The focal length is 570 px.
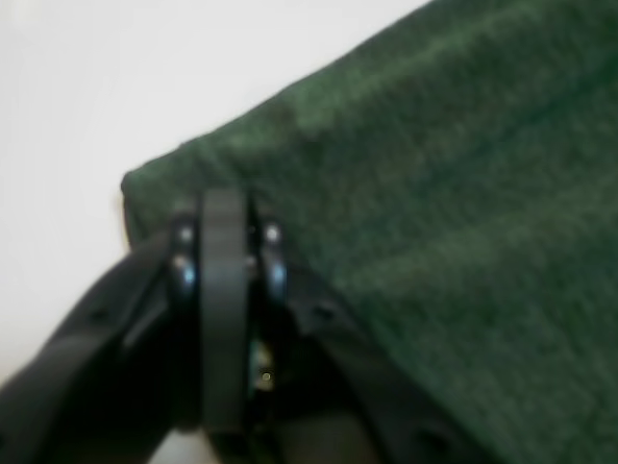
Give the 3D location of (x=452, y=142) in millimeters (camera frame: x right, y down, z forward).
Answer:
(34, -22, 148)

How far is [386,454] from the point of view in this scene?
0.063 meters

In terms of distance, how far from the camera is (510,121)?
0.497 ft

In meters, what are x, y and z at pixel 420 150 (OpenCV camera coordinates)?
(0.027, -0.020, 0.147)

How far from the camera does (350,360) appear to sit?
77 millimetres

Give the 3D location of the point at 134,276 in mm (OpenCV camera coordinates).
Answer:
(-29, 8, 92)

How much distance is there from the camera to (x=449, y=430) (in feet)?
0.221

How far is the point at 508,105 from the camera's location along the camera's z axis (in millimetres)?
151

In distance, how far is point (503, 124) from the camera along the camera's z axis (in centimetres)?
15.1

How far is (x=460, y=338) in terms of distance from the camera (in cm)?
13.0

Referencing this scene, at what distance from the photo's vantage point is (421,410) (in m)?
0.070

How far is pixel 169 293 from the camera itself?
0.092 m
